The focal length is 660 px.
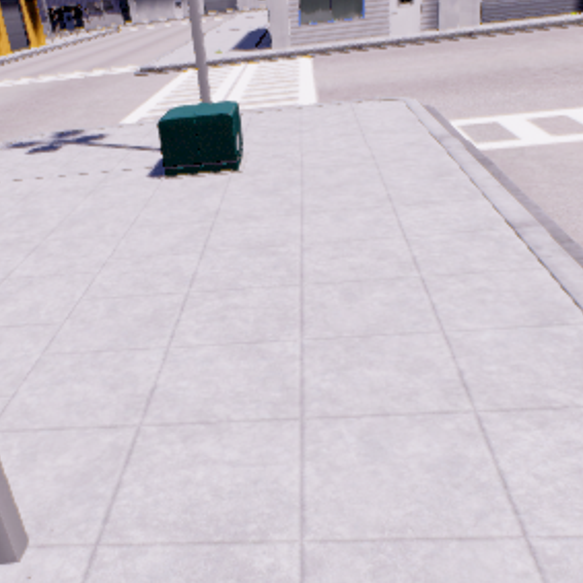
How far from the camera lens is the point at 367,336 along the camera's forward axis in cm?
600

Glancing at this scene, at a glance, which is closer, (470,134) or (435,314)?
(435,314)

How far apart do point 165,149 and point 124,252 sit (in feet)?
12.4

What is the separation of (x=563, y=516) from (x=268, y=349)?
2.83 metres

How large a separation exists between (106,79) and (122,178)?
22152 millimetres

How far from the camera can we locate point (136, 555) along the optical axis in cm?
372

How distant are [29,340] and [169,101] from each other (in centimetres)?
1792

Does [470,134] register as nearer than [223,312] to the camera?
No

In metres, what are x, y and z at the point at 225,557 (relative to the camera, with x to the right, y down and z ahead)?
(-0.39, 1.55, 3.67)

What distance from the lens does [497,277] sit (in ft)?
22.9

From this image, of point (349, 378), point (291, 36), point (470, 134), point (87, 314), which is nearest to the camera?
point (349, 378)

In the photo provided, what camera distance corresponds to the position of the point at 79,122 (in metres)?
20.8

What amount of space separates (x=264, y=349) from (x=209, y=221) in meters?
4.00

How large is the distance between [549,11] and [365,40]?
8.71m

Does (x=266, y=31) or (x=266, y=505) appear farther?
(x=266, y=31)

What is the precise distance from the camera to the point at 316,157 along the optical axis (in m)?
12.4

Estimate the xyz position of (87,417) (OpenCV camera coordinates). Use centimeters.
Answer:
(-165, 102, 509)

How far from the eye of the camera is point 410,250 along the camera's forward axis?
7853 mm

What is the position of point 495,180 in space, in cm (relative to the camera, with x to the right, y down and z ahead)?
(290, -155, 1003)

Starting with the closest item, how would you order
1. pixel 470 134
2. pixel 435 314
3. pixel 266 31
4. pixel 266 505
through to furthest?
pixel 266 505
pixel 435 314
pixel 470 134
pixel 266 31

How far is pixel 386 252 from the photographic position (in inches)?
309

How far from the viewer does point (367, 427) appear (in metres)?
4.75

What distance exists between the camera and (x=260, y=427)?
15.8 ft
